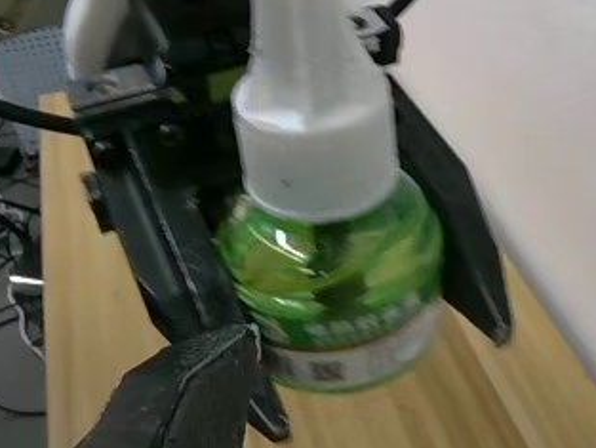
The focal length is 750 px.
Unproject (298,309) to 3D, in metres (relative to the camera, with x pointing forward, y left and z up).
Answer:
(0.135, 0.000, -0.016)

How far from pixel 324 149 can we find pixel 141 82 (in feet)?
0.214

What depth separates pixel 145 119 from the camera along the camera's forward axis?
16.9 centimetres

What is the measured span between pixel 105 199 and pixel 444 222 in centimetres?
7.2

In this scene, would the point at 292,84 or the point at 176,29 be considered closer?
the point at 292,84

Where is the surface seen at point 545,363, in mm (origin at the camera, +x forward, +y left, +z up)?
(417, -144, -81)

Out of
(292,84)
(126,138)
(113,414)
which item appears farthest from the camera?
(126,138)

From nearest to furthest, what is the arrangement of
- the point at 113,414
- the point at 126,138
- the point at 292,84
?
the point at 113,414
the point at 292,84
the point at 126,138

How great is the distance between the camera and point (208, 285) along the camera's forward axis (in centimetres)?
14.3

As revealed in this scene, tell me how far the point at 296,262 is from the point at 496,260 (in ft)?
0.144

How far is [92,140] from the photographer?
0.555ft

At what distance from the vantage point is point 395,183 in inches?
5.39

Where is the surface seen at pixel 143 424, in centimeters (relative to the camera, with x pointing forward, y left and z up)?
(7.4, 1.5, -1.9)

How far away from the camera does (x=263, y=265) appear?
13.8cm

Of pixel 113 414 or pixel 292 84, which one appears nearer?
pixel 113 414

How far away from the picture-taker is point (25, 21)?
25.0cm

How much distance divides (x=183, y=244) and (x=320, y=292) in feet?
0.105

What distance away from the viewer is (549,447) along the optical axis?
37.6 cm

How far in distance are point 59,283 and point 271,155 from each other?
0.396m

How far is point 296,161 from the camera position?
12.5cm

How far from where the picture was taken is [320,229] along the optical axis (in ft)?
0.433
